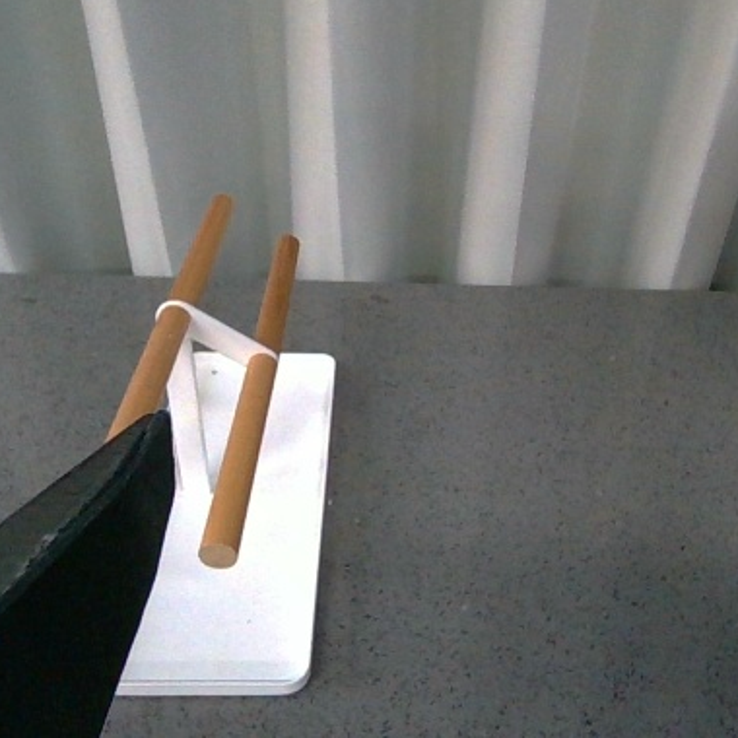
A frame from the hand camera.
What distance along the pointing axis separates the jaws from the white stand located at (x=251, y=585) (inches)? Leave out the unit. 7.5
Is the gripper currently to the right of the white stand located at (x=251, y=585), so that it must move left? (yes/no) yes
